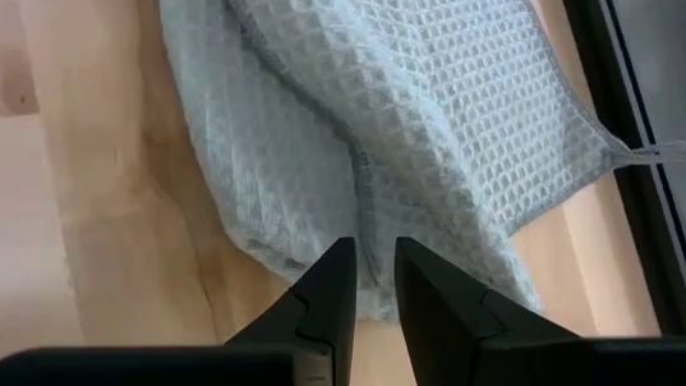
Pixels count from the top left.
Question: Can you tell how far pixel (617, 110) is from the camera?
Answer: It's 237 mm away.

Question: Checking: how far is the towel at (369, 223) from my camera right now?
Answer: Approximately 146 mm.

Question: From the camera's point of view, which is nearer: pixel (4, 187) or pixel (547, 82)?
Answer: Pixel (4, 187) is the nearer one.

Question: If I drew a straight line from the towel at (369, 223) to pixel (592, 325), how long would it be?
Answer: It's about 148 mm.

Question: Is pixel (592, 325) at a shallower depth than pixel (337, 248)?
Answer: Nope.

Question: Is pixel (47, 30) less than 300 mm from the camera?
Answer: Yep.

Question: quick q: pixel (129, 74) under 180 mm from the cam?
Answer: Yep.

